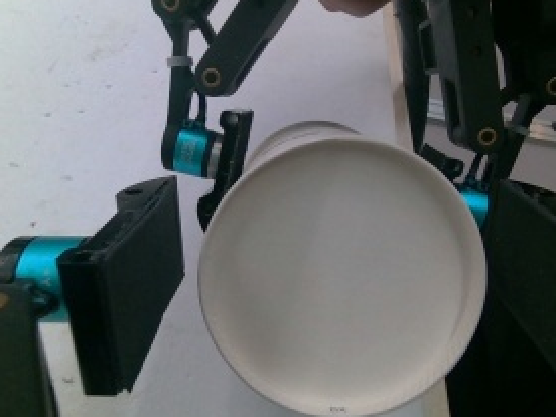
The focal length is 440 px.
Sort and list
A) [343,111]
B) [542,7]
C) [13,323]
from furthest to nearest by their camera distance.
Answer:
[343,111] > [542,7] > [13,323]

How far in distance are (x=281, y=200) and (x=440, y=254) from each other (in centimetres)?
3.2

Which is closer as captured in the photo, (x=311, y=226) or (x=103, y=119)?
(x=311, y=226)

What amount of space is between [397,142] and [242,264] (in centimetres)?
22.7

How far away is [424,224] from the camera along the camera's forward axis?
81mm

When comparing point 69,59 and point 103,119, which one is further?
point 69,59

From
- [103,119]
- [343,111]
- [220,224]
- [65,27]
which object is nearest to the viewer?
[220,224]

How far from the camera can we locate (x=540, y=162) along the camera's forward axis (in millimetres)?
1083

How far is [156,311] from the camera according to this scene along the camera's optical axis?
9.1 centimetres

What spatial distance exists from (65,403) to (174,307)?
0.057 metres

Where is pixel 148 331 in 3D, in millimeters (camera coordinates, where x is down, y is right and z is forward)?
(24, -25, 87)

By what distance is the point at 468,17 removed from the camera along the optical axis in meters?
0.112

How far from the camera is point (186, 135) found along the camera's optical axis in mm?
133

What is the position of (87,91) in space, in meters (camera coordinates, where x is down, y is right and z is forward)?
(-0.078, -0.126, 0.291)

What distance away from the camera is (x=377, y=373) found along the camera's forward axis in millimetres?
84

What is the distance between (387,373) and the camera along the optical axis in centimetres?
8.4

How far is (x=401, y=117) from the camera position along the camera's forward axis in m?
0.300

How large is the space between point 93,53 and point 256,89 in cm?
12.2

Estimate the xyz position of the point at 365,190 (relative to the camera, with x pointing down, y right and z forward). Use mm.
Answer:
(-3, 16, 80)

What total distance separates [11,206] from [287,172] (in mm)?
211

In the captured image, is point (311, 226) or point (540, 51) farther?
point (540, 51)

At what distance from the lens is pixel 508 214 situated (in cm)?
9.3
